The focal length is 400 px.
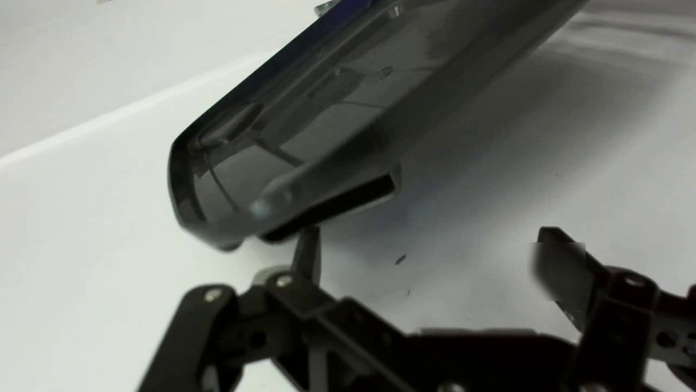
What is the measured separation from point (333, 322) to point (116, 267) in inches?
16.58

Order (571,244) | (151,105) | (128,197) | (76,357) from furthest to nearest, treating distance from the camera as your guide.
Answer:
(151,105), (128,197), (76,357), (571,244)

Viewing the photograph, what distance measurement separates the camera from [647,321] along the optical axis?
0.090 m

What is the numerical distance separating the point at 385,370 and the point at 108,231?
0.491 metres

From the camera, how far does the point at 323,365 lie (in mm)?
98

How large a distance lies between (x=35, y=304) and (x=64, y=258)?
0.056 meters

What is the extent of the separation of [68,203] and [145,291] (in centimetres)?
22.9

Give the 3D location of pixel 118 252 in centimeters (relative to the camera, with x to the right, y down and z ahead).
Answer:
(-25.6, 6.1, 44.2)

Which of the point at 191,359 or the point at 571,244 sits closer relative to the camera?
the point at 191,359

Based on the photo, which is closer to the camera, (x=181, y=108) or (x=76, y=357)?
(x=76, y=357)

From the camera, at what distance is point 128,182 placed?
20.83 inches

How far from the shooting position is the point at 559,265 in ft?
0.465

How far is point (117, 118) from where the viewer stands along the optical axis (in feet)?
2.211

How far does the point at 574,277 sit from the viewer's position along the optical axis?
13.1cm

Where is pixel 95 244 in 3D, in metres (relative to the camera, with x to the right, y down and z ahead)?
(-0.294, 0.054, 0.461)

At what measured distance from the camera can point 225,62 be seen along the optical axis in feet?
2.474

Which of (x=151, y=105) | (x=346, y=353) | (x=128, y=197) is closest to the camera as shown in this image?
(x=346, y=353)

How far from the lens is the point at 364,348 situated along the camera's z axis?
0.082 meters

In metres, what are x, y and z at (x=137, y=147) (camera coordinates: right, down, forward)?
(-0.314, -0.073, 0.589)

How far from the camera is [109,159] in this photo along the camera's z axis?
1.917 ft

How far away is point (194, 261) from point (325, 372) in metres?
0.346

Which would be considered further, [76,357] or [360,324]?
[76,357]

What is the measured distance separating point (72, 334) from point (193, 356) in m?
0.387
